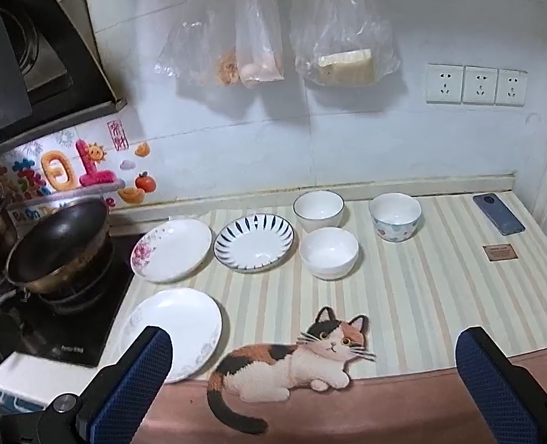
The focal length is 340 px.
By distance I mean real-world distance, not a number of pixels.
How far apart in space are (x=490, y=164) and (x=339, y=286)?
20.21 inches

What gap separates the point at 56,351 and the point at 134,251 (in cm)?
30.6

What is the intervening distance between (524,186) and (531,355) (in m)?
0.511

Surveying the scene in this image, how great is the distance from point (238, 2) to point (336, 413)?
681 millimetres

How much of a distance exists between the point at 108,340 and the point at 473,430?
26.90 inches

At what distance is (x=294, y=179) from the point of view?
816mm

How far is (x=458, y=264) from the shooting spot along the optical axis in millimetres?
605

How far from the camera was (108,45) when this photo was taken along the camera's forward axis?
24.23 inches

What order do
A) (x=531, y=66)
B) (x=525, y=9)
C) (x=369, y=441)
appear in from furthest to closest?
(x=531, y=66), (x=525, y=9), (x=369, y=441)

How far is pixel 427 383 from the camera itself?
0.437 metres

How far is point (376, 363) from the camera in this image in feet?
1.598

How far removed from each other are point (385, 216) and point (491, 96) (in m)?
0.381

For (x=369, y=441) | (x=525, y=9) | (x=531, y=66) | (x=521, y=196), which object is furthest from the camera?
(x=521, y=196)

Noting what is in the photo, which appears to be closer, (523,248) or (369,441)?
(369,441)

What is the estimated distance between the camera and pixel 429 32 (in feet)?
1.828

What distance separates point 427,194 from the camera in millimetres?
793

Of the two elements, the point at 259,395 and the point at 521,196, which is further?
the point at 521,196

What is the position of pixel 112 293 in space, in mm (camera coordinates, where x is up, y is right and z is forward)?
(-157, -370, 706)

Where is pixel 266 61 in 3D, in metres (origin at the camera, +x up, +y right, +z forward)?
(0.274, -0.018, 0.539)

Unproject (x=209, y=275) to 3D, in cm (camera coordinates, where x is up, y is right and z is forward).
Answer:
(-11.2, -13.7, 70.5)

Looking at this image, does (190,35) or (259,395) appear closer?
(259,395)

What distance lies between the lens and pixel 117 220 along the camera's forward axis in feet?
3.001

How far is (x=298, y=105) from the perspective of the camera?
2.283 ft
